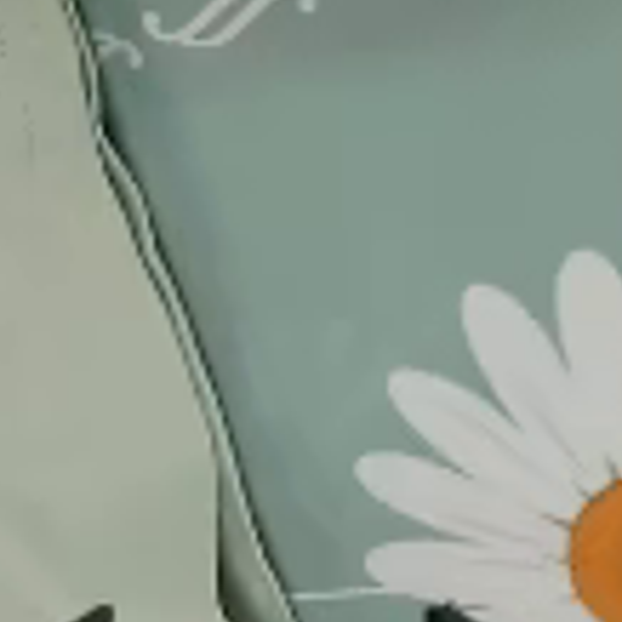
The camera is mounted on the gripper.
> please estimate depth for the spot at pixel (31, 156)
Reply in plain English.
Roughly 25 cm from the viewpoint.
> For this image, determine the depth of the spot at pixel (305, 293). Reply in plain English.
The spot at pixel (305, 293) sits about 24 cm away.
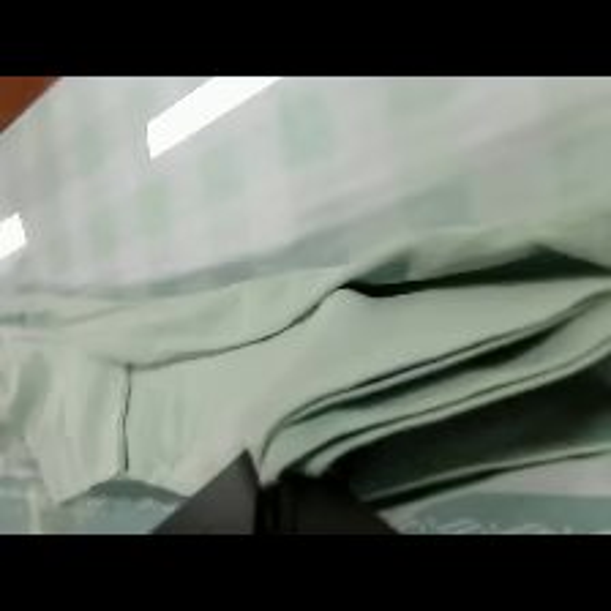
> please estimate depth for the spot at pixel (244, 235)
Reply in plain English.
Roughly 41 cm from the viewpoint.
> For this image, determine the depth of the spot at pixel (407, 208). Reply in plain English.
The spot at pixel (407, 208) sits about 32 cm away.
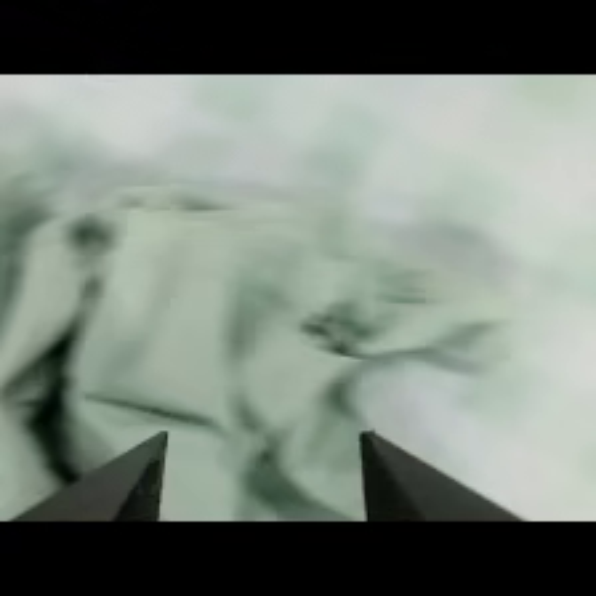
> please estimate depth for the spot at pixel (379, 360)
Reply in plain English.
Roughly 35 cm from the viewpoint.
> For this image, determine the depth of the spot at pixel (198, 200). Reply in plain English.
The spot at pixel (198, 200) sits about 36 cm away.
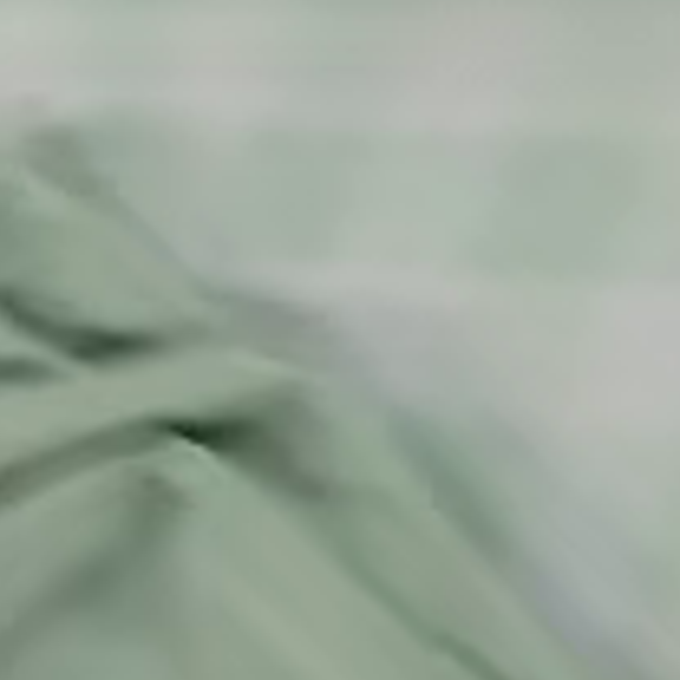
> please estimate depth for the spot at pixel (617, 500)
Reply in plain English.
Roughly 36 cm from the viewpoint.
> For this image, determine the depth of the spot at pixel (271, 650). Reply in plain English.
The spot at pixel (271, 650) sits about 38 cm away.
